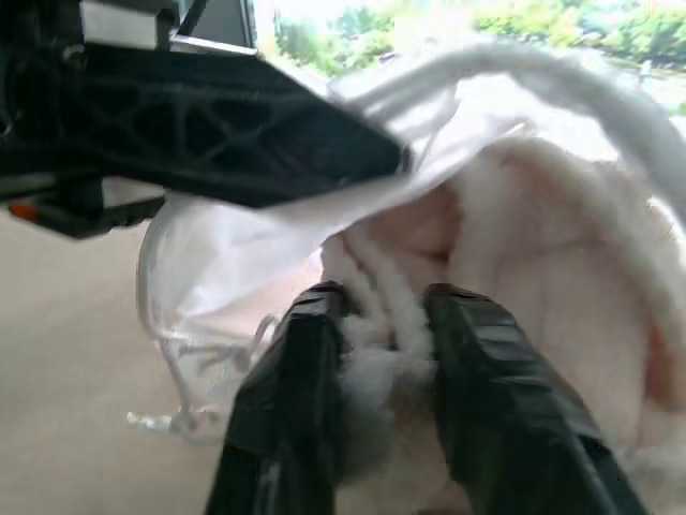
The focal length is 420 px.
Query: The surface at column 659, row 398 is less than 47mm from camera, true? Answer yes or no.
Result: no
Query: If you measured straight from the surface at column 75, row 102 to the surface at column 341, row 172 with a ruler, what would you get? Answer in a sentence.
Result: The 3D distance between the surface at column 75, row 102 and the surface at column 341, row 172 comes to 51mm.
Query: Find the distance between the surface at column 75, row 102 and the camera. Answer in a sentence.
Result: In this image, the depth of the surface at column 75, row 102 is roughly 78mm.
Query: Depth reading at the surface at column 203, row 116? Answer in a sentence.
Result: In this image, the depth of the surface at column 203, row 116 is roughly 74mm.
